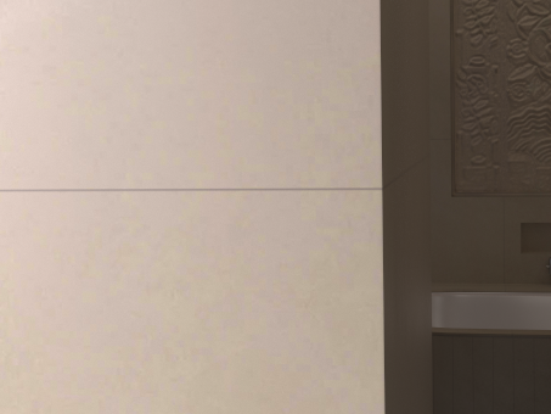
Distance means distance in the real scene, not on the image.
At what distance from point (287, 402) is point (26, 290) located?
0.23m

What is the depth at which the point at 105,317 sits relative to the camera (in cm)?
88

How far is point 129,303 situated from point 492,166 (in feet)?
12.2

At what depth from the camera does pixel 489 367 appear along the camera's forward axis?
11.3ft

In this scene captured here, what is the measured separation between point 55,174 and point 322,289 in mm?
236

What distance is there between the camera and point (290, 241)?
848 millimetres

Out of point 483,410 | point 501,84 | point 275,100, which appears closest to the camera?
point 275,100

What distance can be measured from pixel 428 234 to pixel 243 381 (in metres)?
0.74

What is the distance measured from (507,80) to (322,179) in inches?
146

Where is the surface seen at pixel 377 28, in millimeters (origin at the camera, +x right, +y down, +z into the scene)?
(79, -137, 822)

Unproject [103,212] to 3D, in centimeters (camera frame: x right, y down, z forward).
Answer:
(-14, 0, 88)

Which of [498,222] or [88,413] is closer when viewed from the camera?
[88,413]

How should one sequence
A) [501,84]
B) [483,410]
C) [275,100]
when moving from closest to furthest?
1. [275,100]
2. [483,410]
3. [501,84]

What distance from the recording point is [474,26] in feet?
14.5

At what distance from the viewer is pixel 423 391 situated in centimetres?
140

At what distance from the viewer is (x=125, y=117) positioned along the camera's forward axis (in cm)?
86

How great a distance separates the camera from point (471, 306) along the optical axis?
430 centimetres

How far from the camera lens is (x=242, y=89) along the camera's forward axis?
85 cm

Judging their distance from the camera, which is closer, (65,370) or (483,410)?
(65,370)

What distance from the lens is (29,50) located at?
88cm

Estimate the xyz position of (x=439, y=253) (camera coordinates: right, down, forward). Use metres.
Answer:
(0.68, 0.19, 4.48)

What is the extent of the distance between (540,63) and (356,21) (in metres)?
3.72

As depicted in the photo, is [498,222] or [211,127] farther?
[498,222]
